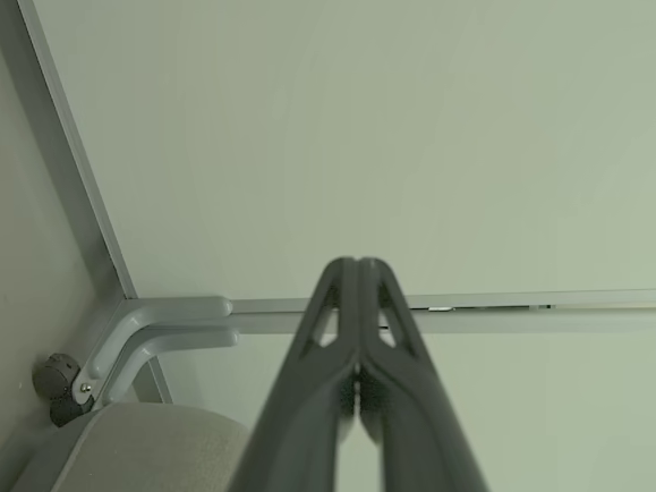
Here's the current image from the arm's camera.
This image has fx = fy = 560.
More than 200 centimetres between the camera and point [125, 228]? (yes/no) no
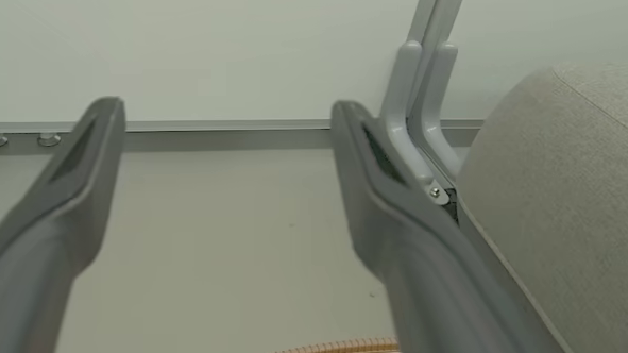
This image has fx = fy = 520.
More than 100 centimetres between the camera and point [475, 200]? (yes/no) no
